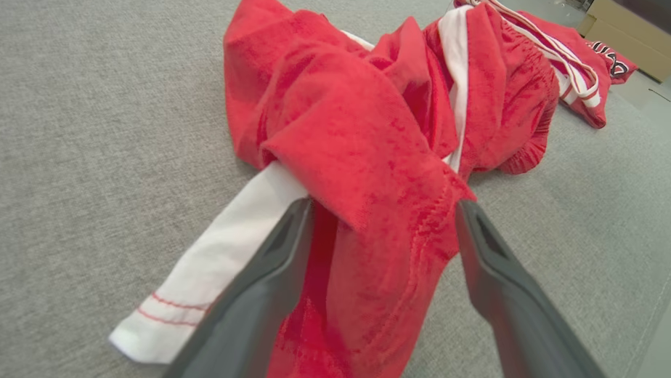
Q: Please tell me the depth of the surface at [143, 83] as seen from the camera. Roughly is fine.
A: 19 centimetres
Q: Camera-wise, the surface at [181, 125] or the garment seen at [359, 131], which is closer?
A: The garment seen at [359, 131]
